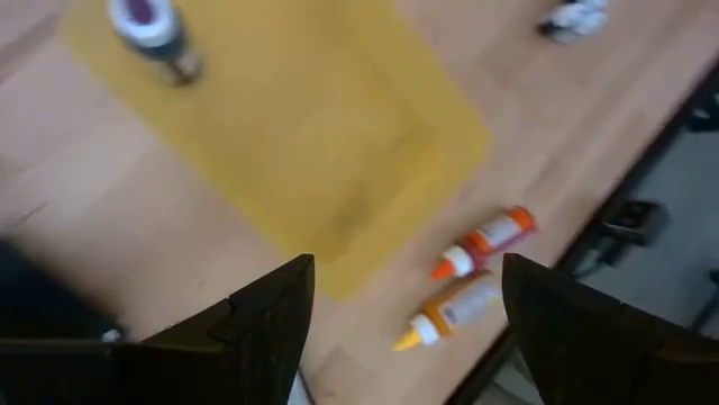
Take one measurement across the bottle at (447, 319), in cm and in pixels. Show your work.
Actual size ≈ 3.4 cm
Edges: (435, 299), (454, 331)
Size in the image = √((454 − 435)² + (331 − 299)²) = 37 px
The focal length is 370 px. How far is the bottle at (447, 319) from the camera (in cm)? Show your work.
Depth = focal length × actual size / size in the image = 370 × 3.4 / 37 = 34.0 cm
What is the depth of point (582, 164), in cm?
41.9
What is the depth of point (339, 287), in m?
0.338
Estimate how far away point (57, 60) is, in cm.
26.0
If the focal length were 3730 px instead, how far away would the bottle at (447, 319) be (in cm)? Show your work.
Depth = focal length × actual size / size in the image = 3730 × 3.4 / 37 = 342.8 cm
